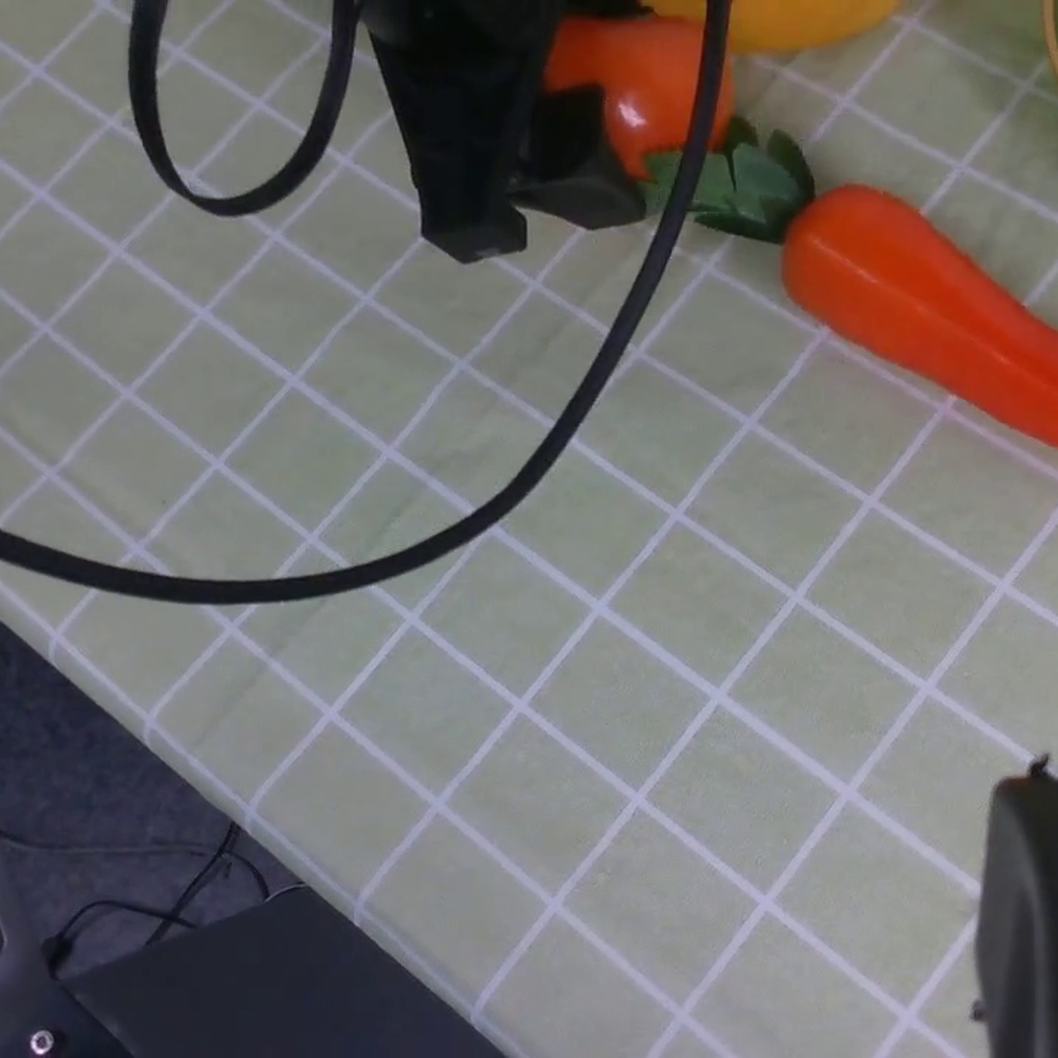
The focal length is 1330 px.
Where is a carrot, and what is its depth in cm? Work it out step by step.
Pixel: (882, 281)
Edge pixels: (917, 374), (988, 276)
Apparent size = sqrt((988 - 917)**2 + (374 - 276)**2) = 121 px
Actual size ~ 3.5 cm
Depth = focal length * actual size / apparent size = 1330 * 3.5 / 121 = 38.5 cm
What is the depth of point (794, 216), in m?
0.434
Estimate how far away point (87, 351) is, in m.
0.496
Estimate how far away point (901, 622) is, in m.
0.406
